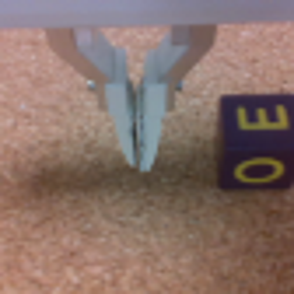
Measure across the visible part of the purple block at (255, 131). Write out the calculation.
Actual size ≈ 4.3 cm
Edge pixels: (255, 96), (255, 187)
Apparent size = 187 - 96 = 91 px
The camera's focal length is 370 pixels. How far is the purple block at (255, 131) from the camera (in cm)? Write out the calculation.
Depth = focal length × actual size / apparent size = 370 × 4.3 / 91 = 17.5 cm
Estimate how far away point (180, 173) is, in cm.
19.4
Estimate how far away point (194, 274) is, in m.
0.161
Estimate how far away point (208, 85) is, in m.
0.233
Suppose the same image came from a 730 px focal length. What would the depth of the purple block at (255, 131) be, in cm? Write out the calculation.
Depth = focal length × actual size / apparent size = 730 × 4.3 / 91 = 34.5 cm
